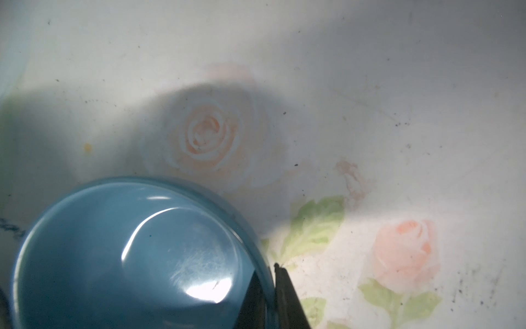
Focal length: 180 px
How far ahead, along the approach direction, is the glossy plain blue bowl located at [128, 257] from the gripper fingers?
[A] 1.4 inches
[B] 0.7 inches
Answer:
B
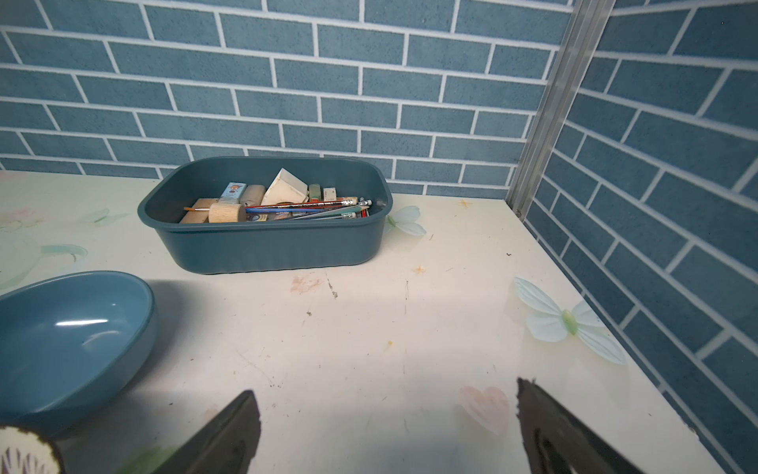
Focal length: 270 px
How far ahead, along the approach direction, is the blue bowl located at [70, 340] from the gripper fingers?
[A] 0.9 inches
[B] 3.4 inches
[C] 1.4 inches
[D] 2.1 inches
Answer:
B
